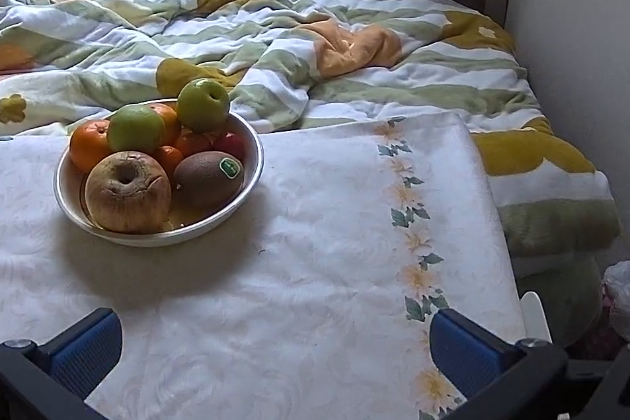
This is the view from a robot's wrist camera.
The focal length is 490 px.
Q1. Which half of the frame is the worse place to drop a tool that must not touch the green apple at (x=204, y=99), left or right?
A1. left

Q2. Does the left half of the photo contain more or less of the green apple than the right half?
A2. more

